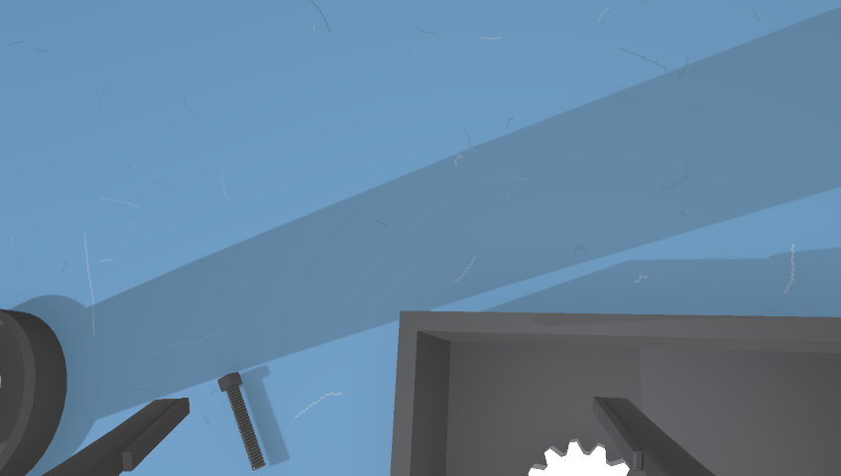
What translation, sideways and vertical only, points the jaws at the bolt?
=> 0.069 meters left, 0.046 meters down
For a straight-on approach to the point at column 56, row 117, what lateral and vertical repositioning does the gripper need first?
=> 0.209 meters left, 0.089 meters up
Robot, is the tray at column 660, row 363 under 0.2 meters from your finger tips? Reply YES or NO.
=> YES
How far away from the fingertips is the point at column 828, row 415?
=> 0.148 meters
What is the forward (approach-axis) distance from the jaw tips to the bolt?
=> 0.093 meters
What is the depth value of the point at column 181, row 24?
=> 0.318 meters
What's the forward offset of the point at column 56, row 117 from the fingertips along the tool axis?
=> 0.198 meters
